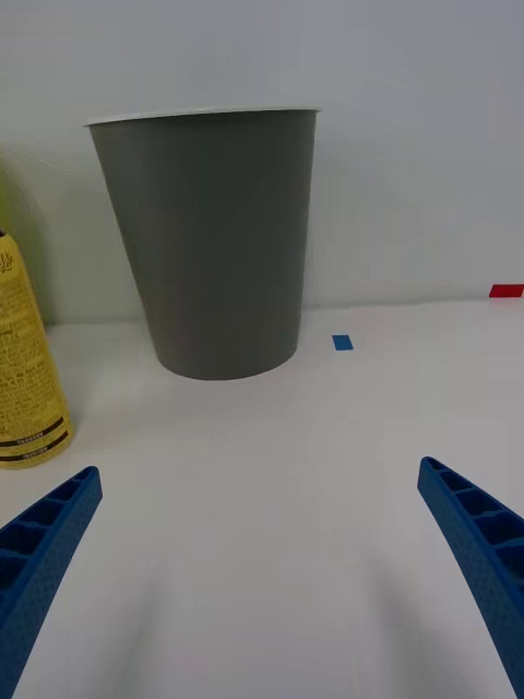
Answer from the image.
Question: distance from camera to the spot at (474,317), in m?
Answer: about 0.52 meters

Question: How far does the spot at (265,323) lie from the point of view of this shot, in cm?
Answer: about 40 centimeters

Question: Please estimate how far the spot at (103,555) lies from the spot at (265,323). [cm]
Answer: about 23 centimeters

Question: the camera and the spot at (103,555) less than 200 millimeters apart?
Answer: no

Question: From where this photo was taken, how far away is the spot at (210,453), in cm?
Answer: about 32 centimeters

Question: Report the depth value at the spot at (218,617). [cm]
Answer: about 21 centimeters

